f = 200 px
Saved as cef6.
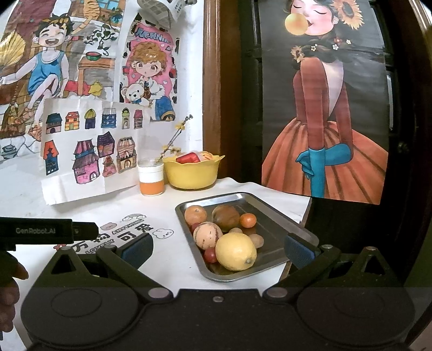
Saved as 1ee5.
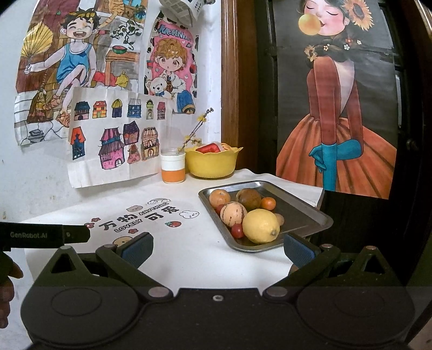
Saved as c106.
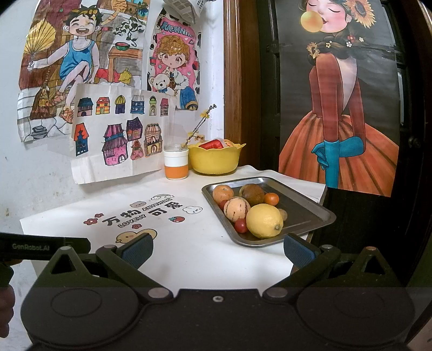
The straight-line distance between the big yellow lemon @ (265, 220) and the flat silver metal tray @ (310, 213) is 15 cm.
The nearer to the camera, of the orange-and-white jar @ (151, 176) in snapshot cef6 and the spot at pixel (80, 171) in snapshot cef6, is the spot at pixel (80, 171) in snapshot cef6.
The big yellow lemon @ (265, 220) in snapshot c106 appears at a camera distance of 29 cm.
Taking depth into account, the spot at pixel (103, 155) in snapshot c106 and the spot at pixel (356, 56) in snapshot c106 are 108 cm apart.
